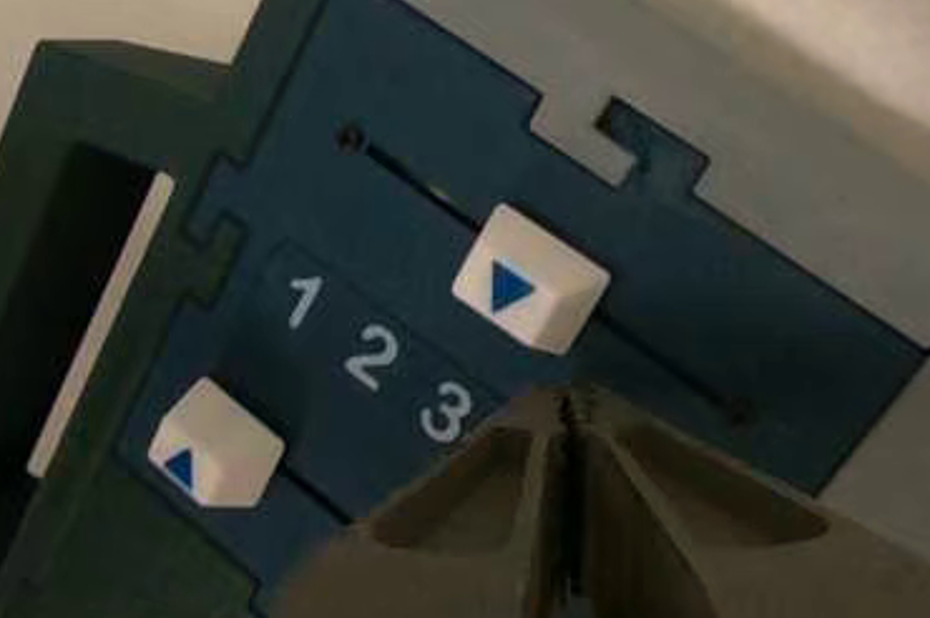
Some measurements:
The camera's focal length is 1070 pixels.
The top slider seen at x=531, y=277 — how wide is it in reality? My estimate is 19 mm.
